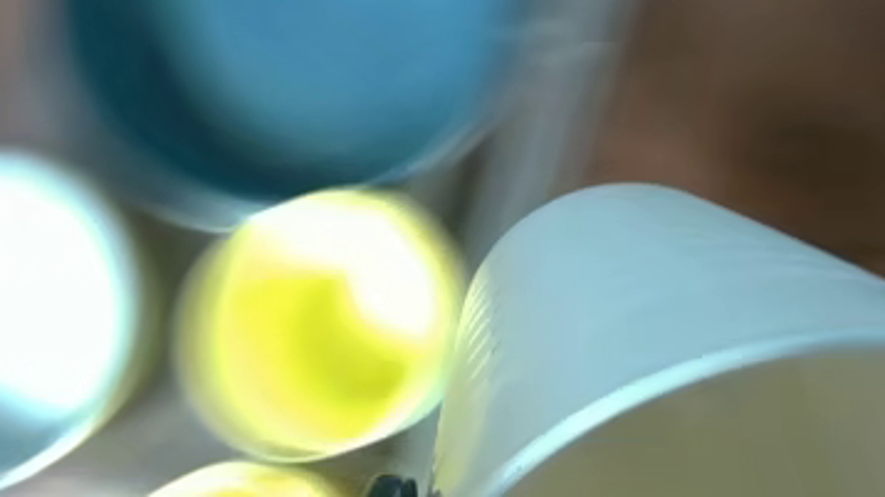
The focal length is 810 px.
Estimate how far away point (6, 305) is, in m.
0.34
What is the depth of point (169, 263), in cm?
36.3
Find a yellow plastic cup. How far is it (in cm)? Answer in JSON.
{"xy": [322, 297], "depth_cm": 25.7}
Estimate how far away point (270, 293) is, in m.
0.25
